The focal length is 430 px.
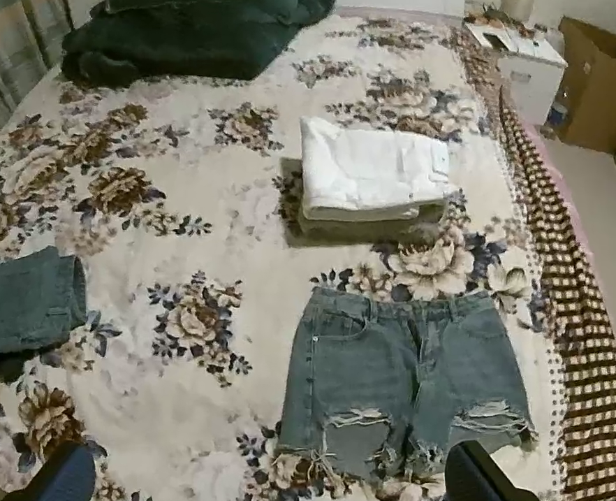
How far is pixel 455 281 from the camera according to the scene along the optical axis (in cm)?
81.1

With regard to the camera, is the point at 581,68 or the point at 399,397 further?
the point at 581,68

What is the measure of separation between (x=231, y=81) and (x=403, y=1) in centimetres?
100.3

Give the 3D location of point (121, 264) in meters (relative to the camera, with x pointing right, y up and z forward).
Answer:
(-0.389, -0.022, 0.843)

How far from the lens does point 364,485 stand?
614mm

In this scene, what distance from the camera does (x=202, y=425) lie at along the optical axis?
0.661 metres

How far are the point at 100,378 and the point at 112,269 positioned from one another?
24.5 centimetres

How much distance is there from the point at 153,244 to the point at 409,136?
589mm

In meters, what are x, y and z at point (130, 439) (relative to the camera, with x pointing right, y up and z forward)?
(-0.308, -0.325, 0.647)

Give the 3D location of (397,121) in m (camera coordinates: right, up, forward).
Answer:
(0.247, 0.357, 1.132)

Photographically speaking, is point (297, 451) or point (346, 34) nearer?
point (297, 451)

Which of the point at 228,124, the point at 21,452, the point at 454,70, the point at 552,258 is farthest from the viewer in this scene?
the point at 454,70

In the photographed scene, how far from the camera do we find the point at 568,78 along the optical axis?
1772 mm

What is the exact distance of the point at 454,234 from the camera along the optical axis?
0.883 m

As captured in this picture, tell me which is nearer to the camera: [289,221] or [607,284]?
[289,221]

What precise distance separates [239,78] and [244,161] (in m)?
0.419

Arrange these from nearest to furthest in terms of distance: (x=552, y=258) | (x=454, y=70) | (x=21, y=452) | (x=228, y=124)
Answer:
(x=21, y=452) → (x=552, y=258) → (x=228, y=124) → (x=454, y=70)

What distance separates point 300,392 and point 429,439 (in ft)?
0.755

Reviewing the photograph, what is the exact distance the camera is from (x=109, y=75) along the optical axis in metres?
1.252

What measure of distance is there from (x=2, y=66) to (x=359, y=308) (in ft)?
5.508

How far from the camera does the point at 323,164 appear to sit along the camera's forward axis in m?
0.834

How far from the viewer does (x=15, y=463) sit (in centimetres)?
60.6

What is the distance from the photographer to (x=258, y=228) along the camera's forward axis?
893 mm
